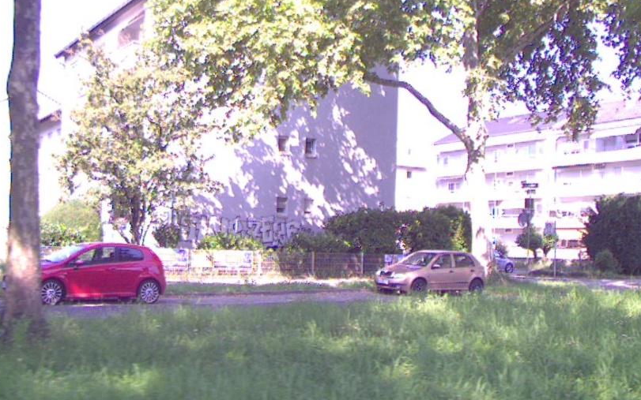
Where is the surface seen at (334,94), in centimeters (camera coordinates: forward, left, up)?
(3826, -58, 488)

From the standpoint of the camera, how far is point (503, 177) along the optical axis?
3231 inches

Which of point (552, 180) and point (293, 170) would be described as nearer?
point (293, 170)

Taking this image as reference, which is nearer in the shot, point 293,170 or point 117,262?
point 117,262

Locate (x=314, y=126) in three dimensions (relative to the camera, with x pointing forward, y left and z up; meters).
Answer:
(37.60, 0.38, 3.35)

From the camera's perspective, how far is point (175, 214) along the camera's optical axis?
33.3m

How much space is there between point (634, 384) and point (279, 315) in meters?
4.51

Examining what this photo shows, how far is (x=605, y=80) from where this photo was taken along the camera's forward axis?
36.8m

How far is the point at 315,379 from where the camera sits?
5.87 metres

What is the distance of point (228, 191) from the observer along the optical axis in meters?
34.8

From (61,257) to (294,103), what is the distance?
20692 mm

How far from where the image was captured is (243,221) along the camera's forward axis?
115 feet

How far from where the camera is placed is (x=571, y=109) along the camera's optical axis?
121ft

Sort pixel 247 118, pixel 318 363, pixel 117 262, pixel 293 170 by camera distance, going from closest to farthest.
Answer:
pixel 318 363 → pixel 117 262 → pixel 247 118 → pixel 293 170

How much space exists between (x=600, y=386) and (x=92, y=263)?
14374mm

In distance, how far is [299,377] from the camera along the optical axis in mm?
5695

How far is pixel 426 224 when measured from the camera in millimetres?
34836

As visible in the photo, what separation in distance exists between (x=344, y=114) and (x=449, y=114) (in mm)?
9235

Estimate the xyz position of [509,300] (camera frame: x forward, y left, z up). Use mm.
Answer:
(12268, -2858, -1499)

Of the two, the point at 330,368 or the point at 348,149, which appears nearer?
the point at 330,368

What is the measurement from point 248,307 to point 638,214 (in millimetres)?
39302

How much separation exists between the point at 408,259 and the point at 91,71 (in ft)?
39.4

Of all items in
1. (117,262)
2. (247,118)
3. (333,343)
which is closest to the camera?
(333,343)
